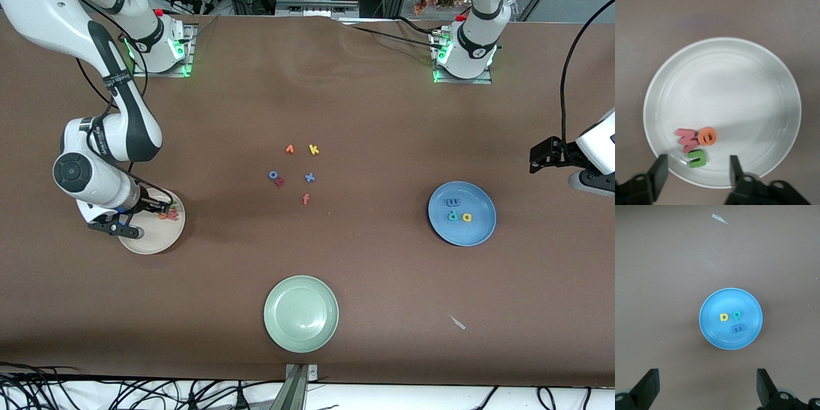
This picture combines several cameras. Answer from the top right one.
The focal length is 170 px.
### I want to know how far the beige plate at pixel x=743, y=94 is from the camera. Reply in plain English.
Roughly 0.220 m.

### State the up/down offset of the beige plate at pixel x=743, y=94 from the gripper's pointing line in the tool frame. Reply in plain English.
0.065 m up.

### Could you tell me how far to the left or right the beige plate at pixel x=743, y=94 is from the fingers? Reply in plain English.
Looks like 0.056 m to the right.

